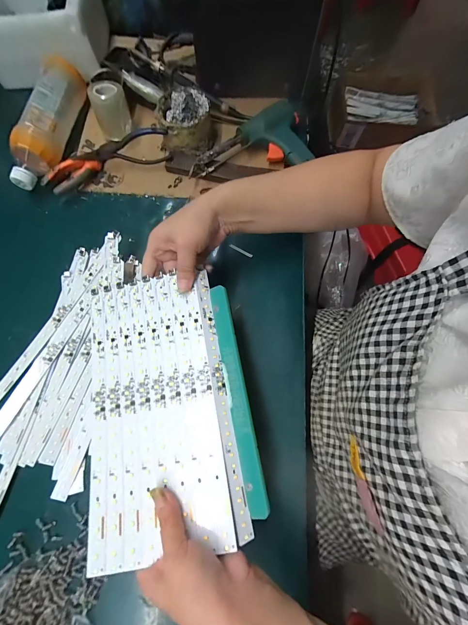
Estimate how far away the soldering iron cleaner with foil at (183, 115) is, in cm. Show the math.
Edges: (183, 87), (184, 151)
True size ≈ 10.3 cm
Size in pixels = √((184 - 183)² + (151 - 87)²) = 64 px
Focal length ≈ 270 px
Depth = focal length × true size / size in pixels = 270 × 10.3 / 64 = 43.5 cm
